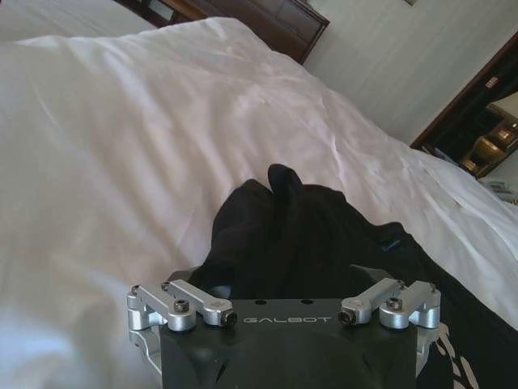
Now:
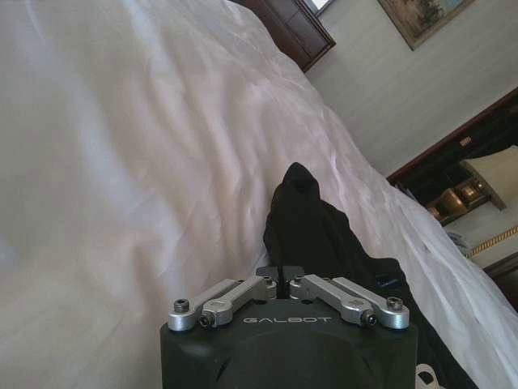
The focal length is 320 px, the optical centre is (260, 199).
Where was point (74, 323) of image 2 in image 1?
[113, 306]
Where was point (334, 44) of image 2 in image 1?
[328, 22]
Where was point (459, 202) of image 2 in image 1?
[495, 148]
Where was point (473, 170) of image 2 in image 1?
[503, 111]
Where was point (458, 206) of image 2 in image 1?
[495, 152]
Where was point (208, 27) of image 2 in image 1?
[191, 56]
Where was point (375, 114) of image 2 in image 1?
[388, 80]
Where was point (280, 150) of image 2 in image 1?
[271, 150]
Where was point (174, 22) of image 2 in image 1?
[156, 67]
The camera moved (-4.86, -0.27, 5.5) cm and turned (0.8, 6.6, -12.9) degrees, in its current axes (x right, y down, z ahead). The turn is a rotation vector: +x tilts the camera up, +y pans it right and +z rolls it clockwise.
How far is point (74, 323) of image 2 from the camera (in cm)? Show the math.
Match in image 1: (113, 306)
Lens distortion: small
Without the rotation = (113, 306) rotated by (-0.8, -6.6, 12.9) degrees = (42, 276)
Parallax in y = 276 - 323 = -47 px
Pixels from centre = 276 - 199 = 77 px
Depth = (focal length × move down - pixels from centre × move ahead) / parallax = (320 × (-0.27) - 77 × 5.5) / (-47) = (-86.4 - 423.5) / (-47) = -509.9 / (-47) = 10.8 cm
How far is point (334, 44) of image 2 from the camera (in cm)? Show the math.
Match in image 1: (328, 22)
Lens distortion: small
Without the rotation = (328, 22) rotated by (-0.8, -6.6, 12.9) degrees = (326, 47)
Parallax in x = 326 - 334 = -8 px, too small to triangulate
Depth by eye ≈ 256.2 cm
